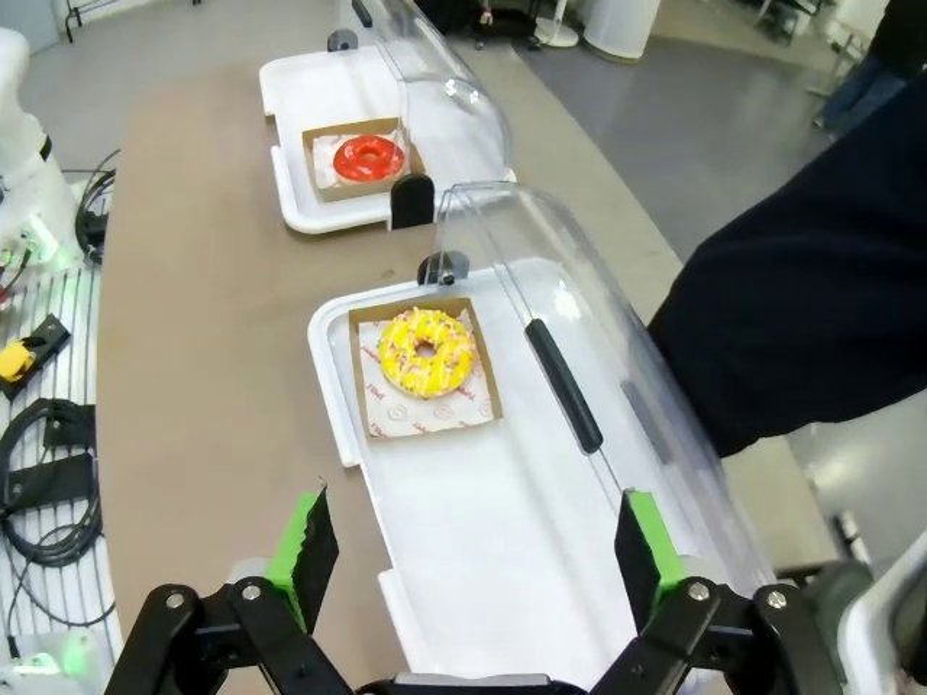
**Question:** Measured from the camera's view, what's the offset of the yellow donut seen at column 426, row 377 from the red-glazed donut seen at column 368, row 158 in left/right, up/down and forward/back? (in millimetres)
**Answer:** right by 89, then down by 279, then back by 148

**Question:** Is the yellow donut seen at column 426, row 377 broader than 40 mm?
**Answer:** yes

